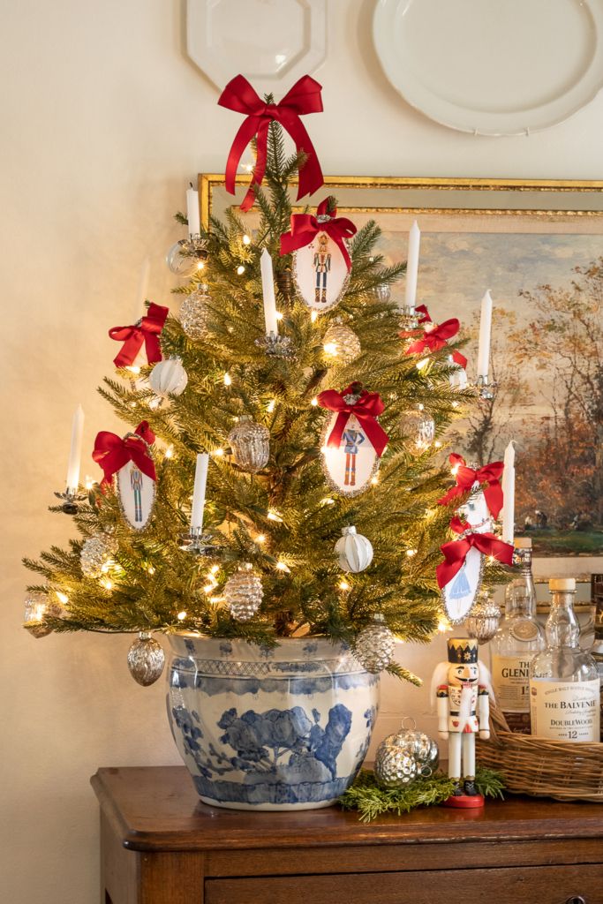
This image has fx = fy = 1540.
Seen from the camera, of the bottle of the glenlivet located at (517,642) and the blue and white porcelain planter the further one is the bottle of the glenlivet.
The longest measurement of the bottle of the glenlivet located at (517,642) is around 31 centimetres.
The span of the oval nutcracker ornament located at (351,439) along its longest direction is 15 centimetres.
